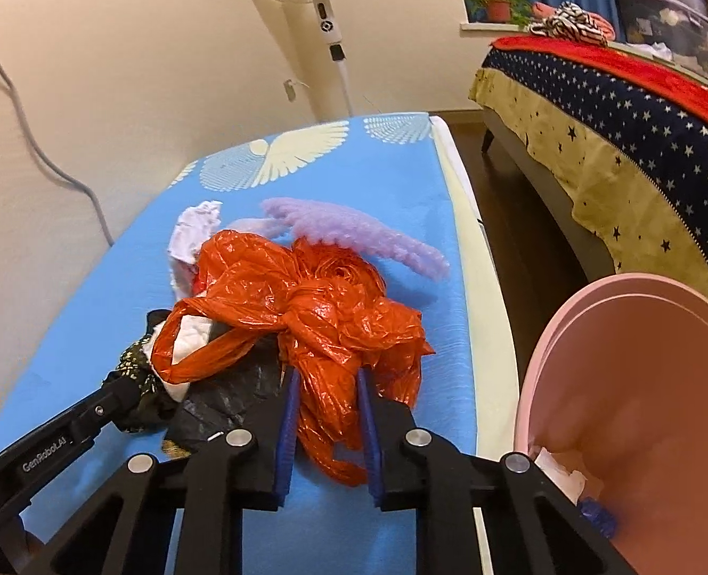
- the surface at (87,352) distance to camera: 23.2 cm
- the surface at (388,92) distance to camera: 128.9 cm
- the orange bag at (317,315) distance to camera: 12.6 cm
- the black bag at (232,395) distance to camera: 12.8 cm
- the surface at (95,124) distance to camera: 33.0 cm
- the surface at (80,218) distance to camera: 32.8 cm
